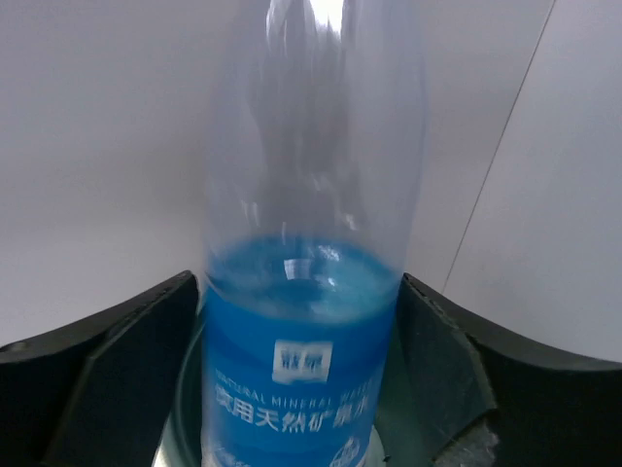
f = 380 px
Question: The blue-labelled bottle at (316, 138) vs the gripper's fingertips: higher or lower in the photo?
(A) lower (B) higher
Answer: B

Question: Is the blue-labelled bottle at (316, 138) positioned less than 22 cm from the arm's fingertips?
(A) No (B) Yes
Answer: B

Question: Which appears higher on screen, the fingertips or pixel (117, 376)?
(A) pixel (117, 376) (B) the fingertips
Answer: B

